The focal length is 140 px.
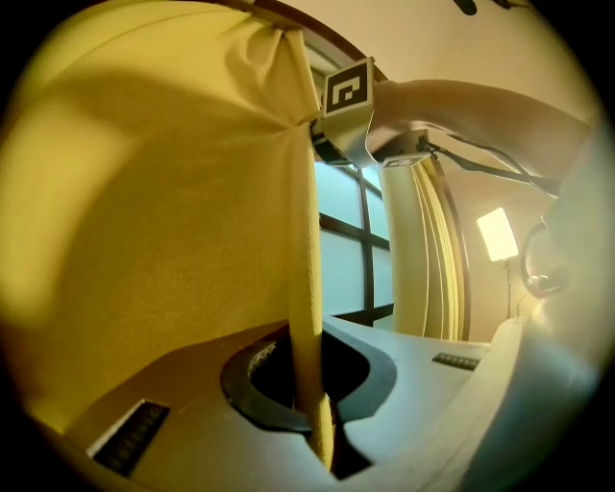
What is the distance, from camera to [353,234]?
440mm

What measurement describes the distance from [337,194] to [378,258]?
27.2cm

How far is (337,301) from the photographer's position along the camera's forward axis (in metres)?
0.350

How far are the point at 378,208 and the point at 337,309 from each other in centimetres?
47.5

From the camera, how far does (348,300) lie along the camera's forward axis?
1.222 feet

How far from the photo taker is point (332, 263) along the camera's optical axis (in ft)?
1.199

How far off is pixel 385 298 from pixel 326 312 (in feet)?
0.984

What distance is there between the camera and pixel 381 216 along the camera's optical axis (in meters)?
0.597

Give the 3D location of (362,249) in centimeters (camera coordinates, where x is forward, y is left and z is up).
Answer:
(45.2, -18.3, -1.4)

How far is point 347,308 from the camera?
364mm

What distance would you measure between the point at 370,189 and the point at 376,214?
122 millimetres

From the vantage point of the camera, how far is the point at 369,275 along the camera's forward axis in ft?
1.462

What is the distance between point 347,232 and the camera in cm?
42.6

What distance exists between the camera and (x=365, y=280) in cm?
43.0

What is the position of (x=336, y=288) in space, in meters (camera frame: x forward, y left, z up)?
(0.358, -0.078, -0.112)

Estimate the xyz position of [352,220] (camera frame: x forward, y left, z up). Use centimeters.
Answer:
(45.3, -14.8, 7.9)
